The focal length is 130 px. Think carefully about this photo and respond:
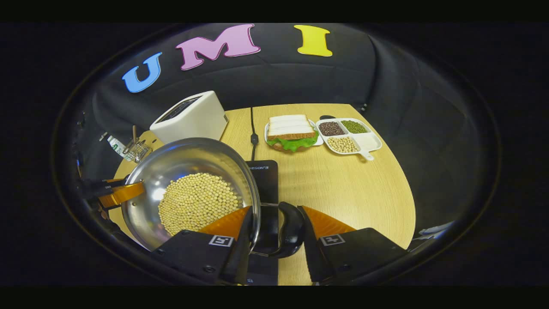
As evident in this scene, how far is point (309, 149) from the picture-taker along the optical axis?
277 millimetres

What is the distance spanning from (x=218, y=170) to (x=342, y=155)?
0.25 meters

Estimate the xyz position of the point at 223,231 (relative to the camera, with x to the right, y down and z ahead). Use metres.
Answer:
(-0.041, 0.060, 0.084)

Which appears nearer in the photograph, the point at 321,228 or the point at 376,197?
the point at 321,228

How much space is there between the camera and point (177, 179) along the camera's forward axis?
0.20 meters

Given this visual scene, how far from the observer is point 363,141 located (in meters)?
0.28

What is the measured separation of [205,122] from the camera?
0.836ft

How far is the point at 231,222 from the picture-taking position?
101 millimetres

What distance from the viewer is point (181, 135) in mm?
215

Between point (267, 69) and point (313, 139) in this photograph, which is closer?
point (313, 139)

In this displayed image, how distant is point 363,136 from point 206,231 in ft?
1.30

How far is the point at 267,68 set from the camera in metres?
0.39

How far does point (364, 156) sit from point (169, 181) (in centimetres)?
43.4

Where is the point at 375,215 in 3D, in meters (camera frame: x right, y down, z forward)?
(0.194, 0.111, 0.168)

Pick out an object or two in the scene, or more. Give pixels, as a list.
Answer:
- divided bean tray [349,135]
- sandwich plate [293,131]
- black induction cooktop [266,180]
- pot [188,158]

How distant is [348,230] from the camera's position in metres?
0.08

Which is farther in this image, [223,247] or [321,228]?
[321,228]

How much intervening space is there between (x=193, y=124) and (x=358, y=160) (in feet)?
1.21
